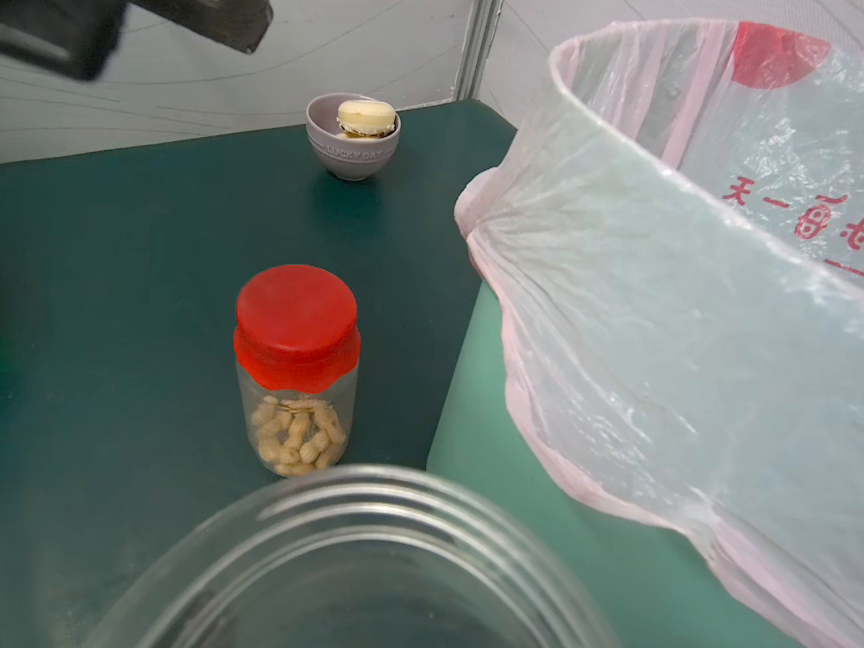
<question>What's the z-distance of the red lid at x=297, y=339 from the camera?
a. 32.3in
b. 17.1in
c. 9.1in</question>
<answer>c. 9.1in</answer>
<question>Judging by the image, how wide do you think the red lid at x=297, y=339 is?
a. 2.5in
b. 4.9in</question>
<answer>a. 2.5in</answer>
